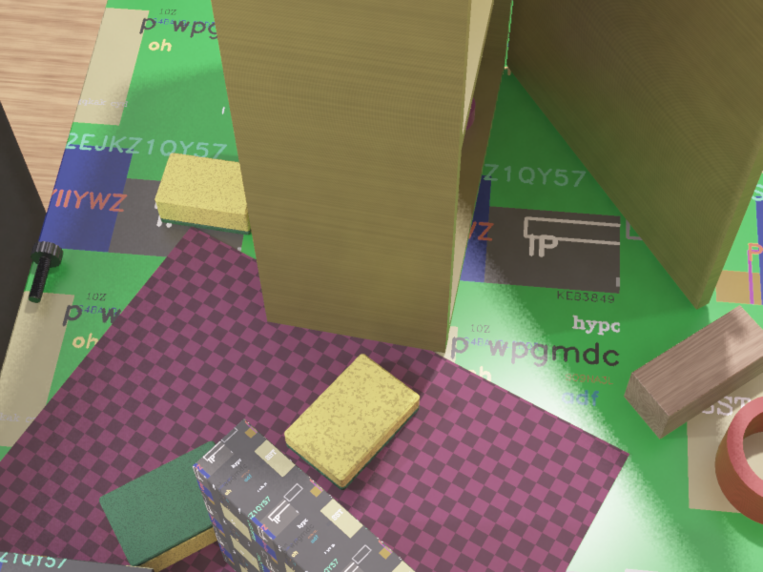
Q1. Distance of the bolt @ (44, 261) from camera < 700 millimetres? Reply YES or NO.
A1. NO

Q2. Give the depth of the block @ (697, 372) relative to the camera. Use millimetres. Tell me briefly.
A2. Depth: 1109 millimetres.

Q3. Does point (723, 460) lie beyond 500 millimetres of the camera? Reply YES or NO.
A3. YES

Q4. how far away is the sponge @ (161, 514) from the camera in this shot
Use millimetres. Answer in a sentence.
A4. I'd estimate 1056 millimetres.

